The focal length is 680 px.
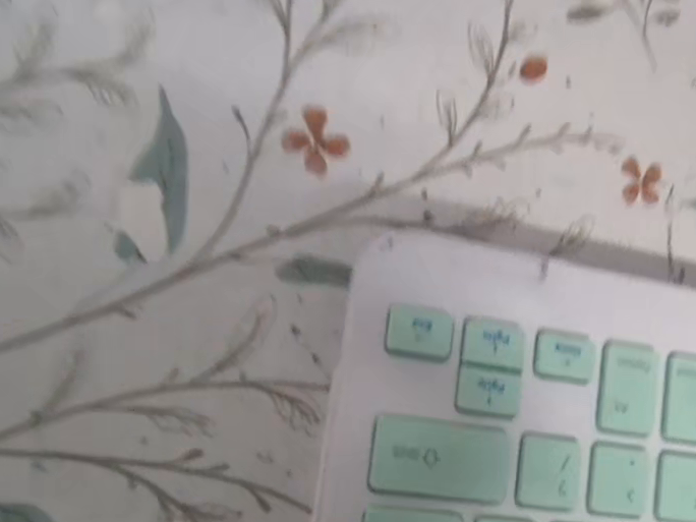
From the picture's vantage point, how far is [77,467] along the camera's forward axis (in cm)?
14.1

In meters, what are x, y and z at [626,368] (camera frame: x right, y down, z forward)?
(0.067, 0.024, 0.155)

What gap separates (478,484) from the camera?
0.472ft

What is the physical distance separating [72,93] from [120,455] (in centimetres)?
7.0

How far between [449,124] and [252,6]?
49 mm

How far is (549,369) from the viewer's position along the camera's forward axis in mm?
153

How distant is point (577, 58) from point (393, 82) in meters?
0.05

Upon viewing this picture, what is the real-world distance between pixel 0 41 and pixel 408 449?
0.11 meters

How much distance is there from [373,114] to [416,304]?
1.63 inches

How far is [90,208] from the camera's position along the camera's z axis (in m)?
0.15

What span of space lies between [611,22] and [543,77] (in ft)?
0.08

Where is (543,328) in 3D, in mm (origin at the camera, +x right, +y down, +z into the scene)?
(46, 15, 155)

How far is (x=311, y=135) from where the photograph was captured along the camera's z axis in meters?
0.16

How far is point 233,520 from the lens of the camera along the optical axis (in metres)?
0.14

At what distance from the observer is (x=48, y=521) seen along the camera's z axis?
13.9cm

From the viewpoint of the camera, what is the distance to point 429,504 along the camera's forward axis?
143 mm

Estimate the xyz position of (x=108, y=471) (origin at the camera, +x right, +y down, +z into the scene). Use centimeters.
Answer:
(-4.7, 4.0, 14.1)

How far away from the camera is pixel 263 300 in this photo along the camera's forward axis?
150mm
